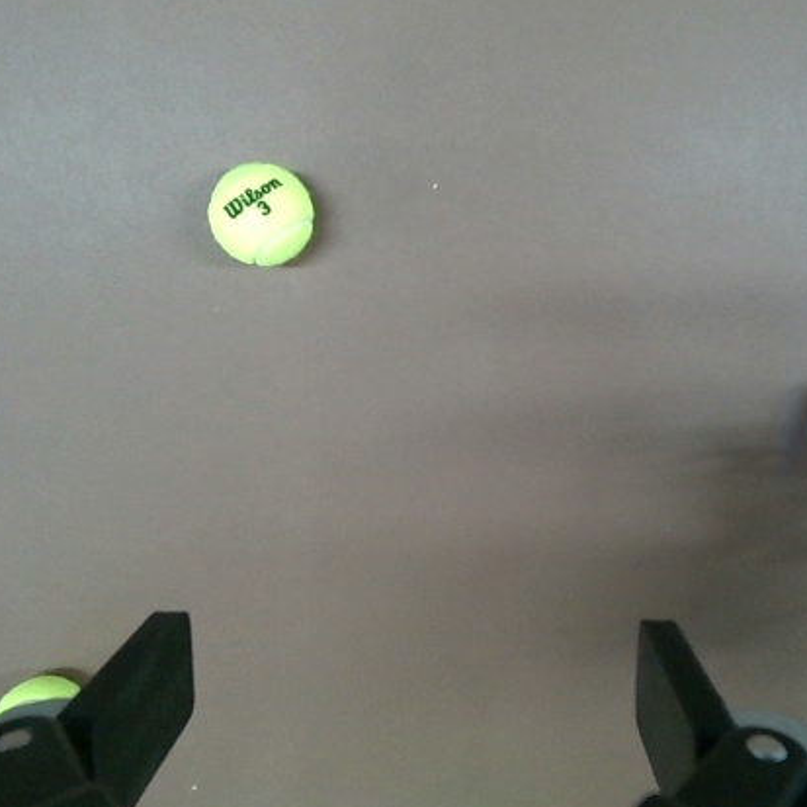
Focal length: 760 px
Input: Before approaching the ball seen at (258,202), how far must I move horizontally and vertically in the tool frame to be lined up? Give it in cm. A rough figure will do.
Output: 12 left, 14 up
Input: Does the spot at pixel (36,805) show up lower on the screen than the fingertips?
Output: yes
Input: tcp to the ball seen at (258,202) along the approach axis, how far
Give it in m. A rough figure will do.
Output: 0.34
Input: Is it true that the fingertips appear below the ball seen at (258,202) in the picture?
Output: yes
